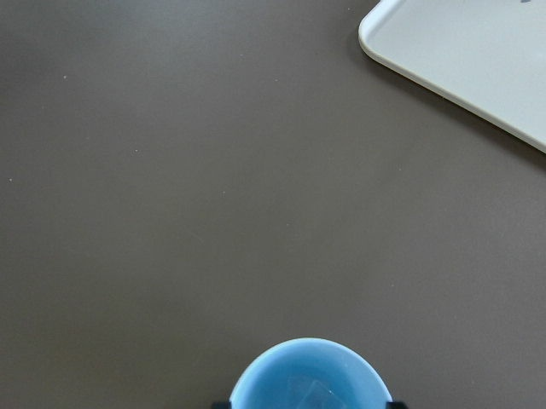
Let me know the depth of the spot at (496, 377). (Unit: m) 0.257 m
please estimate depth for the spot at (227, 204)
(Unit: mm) 309 mm
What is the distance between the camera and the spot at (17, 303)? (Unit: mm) 276 mm
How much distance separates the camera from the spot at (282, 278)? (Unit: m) 0.284 m
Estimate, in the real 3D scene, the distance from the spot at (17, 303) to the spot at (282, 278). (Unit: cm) 18.7 cm
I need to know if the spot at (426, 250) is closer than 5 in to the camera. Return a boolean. false
